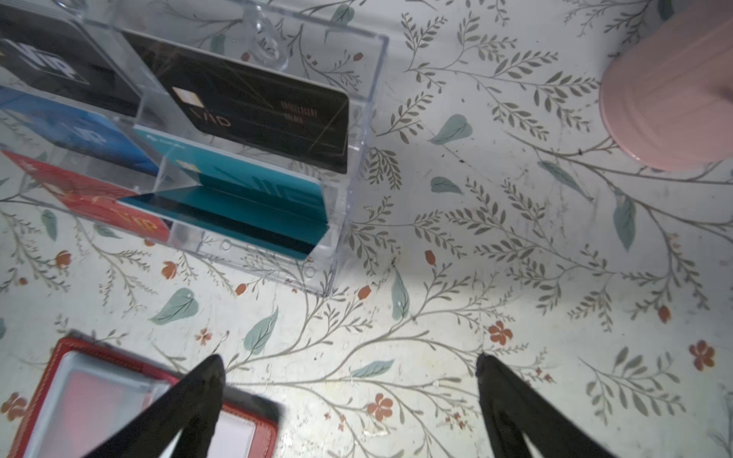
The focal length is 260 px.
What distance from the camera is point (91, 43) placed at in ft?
0.323

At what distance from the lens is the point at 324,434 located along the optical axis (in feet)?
0.542

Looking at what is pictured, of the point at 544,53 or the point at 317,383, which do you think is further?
the point at 544,53

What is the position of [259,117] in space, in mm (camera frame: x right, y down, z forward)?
(-41, -43, 112)

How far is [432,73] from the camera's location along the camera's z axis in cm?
19.2

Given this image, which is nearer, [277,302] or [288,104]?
[288,104]

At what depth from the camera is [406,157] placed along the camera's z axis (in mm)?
185

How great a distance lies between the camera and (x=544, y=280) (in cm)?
17.3

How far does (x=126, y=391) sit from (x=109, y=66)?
0.570ft

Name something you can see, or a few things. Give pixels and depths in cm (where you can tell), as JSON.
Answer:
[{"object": "clear acrylic rack", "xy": [337, 254]}, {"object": "black card", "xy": [269, 115], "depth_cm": 10.8}]

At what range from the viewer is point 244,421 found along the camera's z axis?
0.159m

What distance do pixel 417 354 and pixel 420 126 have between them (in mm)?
148

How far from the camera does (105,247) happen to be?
0.183 metres

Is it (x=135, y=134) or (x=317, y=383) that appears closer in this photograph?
(x=135, y=134)

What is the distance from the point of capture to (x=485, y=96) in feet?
0.619

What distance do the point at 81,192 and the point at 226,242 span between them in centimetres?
8.4

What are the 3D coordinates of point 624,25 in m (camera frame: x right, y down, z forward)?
(0.204, -0.138, 0.192)

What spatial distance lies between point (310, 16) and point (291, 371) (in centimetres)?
24.5
